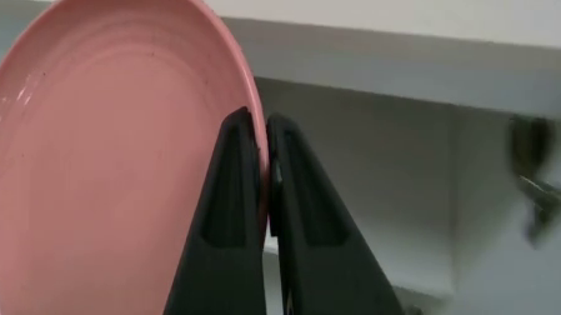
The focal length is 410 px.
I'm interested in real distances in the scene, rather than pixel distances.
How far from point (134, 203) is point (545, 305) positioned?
30.2 centimetres

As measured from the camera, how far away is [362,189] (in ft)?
1.992

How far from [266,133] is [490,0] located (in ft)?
0.669

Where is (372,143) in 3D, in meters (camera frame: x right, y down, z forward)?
(0.142, -0.023, 0.664)

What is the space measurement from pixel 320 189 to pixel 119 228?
0.303ft

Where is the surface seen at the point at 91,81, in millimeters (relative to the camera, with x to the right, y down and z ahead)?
(-78, -31, 159)

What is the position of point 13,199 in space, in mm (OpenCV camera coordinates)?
(-118, 19, 168)

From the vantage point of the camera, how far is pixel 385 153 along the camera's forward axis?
0.650m

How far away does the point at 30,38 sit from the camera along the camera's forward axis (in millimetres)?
156

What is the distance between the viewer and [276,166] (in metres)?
0.098

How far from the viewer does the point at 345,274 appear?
0.246 ft

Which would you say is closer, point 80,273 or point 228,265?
point 228,265

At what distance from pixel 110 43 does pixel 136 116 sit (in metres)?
0.033

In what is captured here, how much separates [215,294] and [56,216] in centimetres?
12.4

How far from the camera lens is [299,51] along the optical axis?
0.893 ft

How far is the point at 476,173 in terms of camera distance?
0.502 m

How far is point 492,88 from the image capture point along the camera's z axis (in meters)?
0.255

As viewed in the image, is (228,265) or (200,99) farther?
(200,99)

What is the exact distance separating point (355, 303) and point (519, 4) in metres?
0.239

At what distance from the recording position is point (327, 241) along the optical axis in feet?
0.276

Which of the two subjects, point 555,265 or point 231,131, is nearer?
point 231,131

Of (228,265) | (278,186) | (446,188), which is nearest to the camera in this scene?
(228,265)

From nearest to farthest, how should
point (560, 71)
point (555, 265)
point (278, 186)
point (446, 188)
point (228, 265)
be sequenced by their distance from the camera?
1. point (228, 265)
2. point (278, 186)
3. point (560, 71)
4. point (555, 265)
5. point (446, 188)
